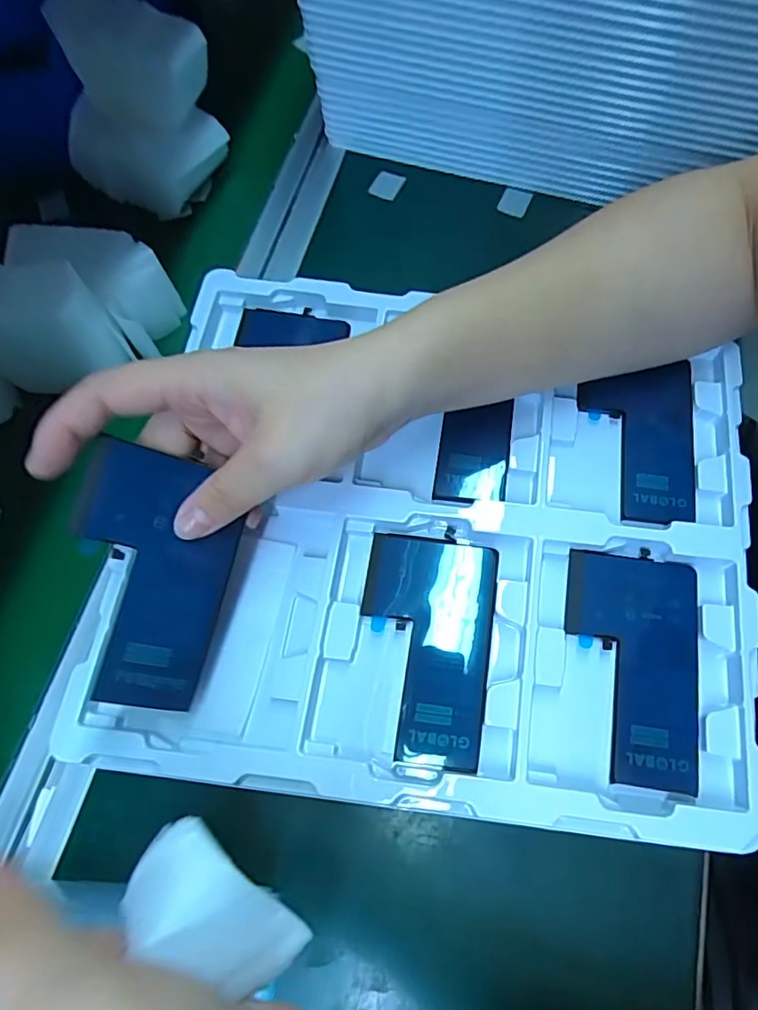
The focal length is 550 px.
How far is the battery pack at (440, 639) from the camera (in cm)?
26.9
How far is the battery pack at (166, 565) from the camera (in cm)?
23.6
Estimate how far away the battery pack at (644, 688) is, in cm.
26.6
